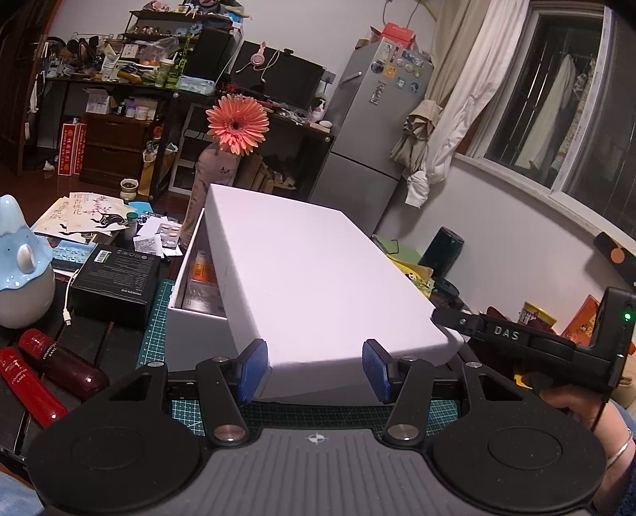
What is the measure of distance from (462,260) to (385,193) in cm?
73.7

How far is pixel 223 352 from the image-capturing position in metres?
0.244

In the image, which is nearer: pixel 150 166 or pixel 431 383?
pixel 431 383

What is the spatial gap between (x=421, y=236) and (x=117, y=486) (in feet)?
5.743

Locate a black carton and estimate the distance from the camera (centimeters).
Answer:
(115, 285), 28.6 centimeters

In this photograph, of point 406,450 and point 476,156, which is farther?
point 476,156

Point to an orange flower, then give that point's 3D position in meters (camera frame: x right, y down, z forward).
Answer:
[238,124], at (-0.119, -0.233, 0.394)

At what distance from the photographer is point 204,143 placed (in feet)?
5.785

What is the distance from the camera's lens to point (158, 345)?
11.84 inches

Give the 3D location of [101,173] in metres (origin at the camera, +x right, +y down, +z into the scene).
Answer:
(-1.427, -0.688, 1.481)

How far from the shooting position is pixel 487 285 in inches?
45.78

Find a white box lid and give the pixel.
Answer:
(318, 274)

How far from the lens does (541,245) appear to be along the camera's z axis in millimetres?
930

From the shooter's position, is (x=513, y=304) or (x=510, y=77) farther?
(x=510, y=77)

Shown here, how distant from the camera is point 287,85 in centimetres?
171.2

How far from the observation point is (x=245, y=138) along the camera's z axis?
398 mm

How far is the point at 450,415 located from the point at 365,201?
1.627 metres

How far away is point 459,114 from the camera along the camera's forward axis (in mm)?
1290

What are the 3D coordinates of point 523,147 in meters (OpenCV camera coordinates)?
(1.165, -0.739, 1.250)

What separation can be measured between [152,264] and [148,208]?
0.266m

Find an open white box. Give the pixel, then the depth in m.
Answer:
[183, 276], 0.258 m
